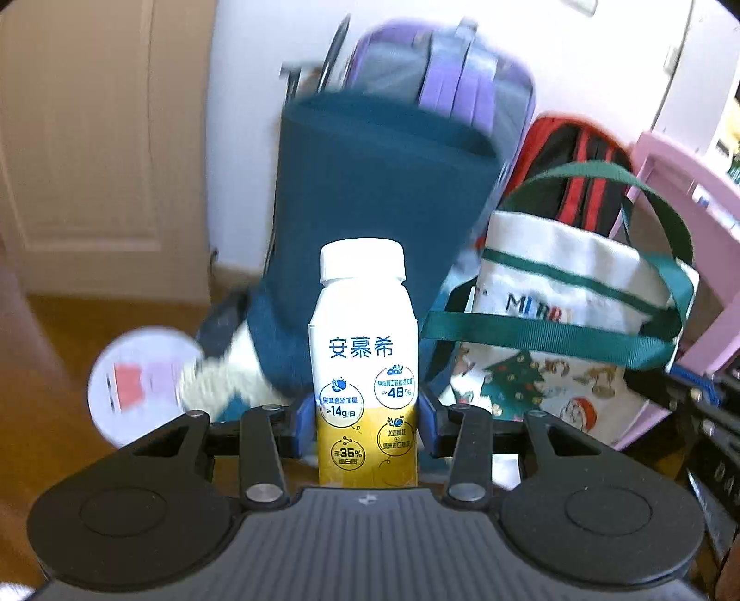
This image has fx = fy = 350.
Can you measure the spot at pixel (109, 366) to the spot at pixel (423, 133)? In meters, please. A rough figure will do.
Around 0.72 metres.
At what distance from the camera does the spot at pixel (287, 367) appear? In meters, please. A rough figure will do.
Around 0.43 metres.
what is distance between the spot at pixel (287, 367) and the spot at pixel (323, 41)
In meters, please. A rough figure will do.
Around 0.62 metres.
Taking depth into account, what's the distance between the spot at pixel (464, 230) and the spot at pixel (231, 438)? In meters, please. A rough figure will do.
Around 0.29 metres.
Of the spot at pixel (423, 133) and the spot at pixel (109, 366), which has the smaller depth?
The spot at pixel (423, 133).
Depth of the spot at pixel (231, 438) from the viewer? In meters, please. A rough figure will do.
Around 0.09 metres.
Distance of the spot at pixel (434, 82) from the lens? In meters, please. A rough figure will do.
Around 0.43 metres.
